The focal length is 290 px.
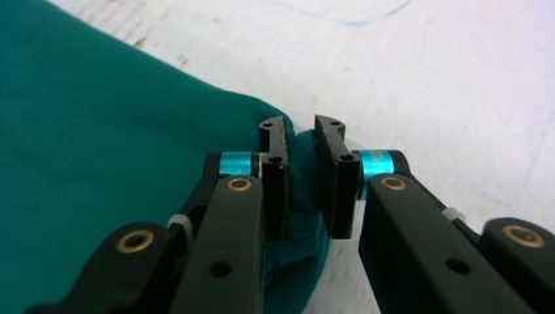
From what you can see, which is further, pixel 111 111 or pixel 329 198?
pixel 111 111

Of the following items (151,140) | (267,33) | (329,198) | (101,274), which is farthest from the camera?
(267,33)

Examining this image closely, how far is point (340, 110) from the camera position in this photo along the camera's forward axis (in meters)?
0.12

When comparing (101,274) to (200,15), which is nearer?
(101,274)

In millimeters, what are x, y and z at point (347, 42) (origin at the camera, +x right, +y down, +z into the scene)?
(34, -56, 139)

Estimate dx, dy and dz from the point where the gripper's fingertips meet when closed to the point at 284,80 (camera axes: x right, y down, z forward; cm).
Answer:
(-0.5, -4.3, 2.3)

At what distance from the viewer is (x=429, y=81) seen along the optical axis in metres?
0.12

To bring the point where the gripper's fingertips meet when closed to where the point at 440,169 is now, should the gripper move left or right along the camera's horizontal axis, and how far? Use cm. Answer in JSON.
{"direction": "right", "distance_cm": 5.4}

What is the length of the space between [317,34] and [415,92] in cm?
5.6

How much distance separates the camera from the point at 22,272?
0.10 metres

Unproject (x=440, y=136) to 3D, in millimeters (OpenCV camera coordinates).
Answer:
(66, -8, 114)

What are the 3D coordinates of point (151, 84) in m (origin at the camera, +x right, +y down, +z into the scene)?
(-0.058, -0.033, 0.130)

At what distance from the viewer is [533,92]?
11.6 centimetres

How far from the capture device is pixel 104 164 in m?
0.12

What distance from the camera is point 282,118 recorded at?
10.5 cm

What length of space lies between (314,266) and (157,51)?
0.445ft

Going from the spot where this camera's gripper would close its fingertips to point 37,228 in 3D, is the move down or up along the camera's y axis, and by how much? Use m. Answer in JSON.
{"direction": "down", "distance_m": 0.020}

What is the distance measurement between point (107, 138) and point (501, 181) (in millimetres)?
158

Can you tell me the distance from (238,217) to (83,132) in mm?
102

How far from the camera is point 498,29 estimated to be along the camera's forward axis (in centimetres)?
13.0

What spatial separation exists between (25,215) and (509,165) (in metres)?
0.18

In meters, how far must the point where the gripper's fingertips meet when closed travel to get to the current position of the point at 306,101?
0.04

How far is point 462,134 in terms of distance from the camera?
113mm

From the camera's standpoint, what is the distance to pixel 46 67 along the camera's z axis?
0.14 meters

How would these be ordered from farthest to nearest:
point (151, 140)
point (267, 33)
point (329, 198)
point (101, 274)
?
point (267, 33), point (151, 140), point (329, 198), point (101, 274)

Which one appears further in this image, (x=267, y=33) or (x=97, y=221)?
(x=267, y=33)
